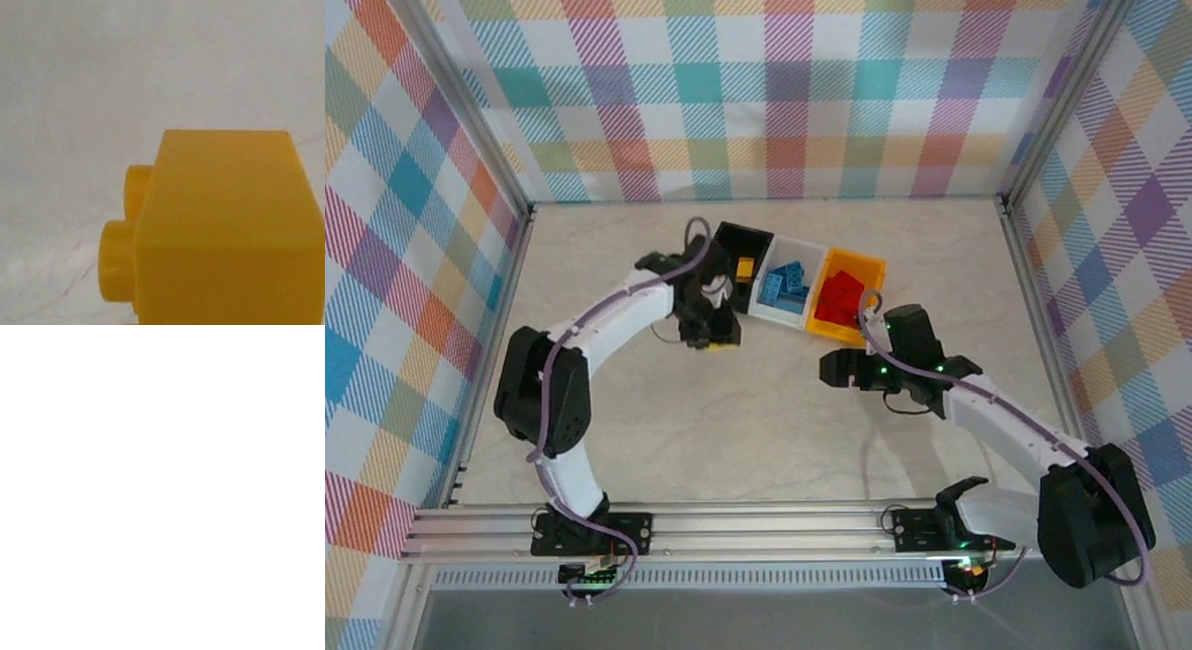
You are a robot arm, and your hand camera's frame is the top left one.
(1) Can you tell if the surface at 233,291 is closer to the camera than the surface at 60,156?
Solution: yes
(2) Between the surface at 254,164 and the surface at 63,23, which is further from where the shot was taken?
Solution: the surface at 63,23
(3) Say how far the surface at 219,54 is from the surface at 11,301. No need to be exact.
Solution: 108 millimetres
